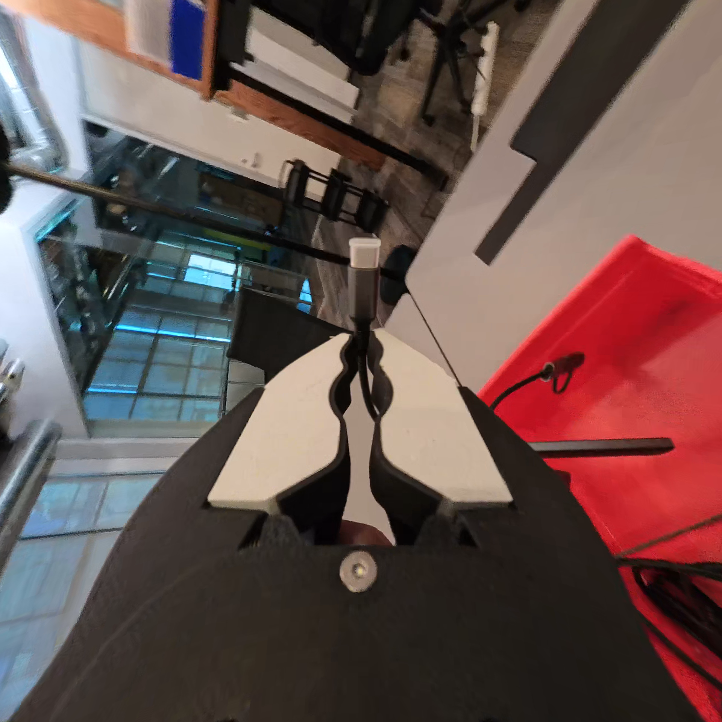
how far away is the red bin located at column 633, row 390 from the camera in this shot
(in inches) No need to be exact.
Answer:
10 inches
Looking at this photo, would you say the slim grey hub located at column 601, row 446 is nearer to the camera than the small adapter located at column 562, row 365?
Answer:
yes
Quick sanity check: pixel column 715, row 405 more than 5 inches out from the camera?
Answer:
yes
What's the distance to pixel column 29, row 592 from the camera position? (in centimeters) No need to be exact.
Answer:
321 centimeters
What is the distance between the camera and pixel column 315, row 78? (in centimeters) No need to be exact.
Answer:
296 centimeters
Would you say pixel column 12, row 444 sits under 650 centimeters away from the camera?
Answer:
yes
